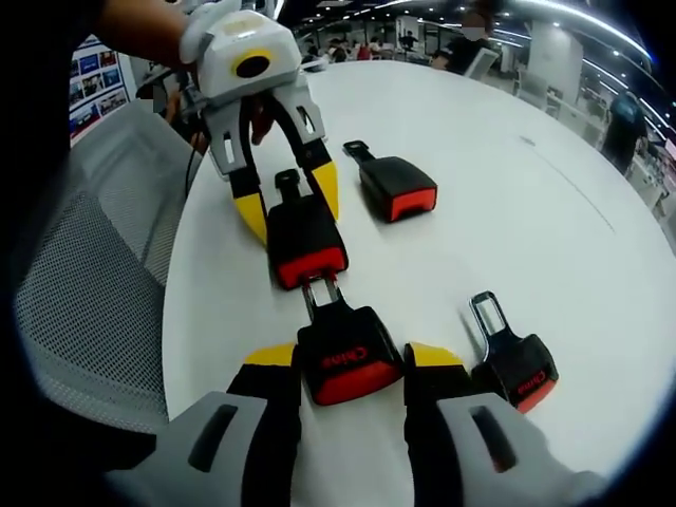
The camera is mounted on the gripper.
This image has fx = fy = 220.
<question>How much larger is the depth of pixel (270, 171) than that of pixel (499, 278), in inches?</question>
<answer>~4.5 in.</answer>
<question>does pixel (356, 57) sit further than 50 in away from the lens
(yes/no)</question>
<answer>Yes.</answer>
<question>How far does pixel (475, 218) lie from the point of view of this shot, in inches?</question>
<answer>~6.8 in.</answer>
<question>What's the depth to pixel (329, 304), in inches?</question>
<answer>~5.0 in.</answer>
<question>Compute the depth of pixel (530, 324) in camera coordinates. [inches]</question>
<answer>~4.2 in.</answer>
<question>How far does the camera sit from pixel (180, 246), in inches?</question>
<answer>~7.3 in.</answer>
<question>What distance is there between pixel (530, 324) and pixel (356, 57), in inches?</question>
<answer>~209.2 in.</answer>
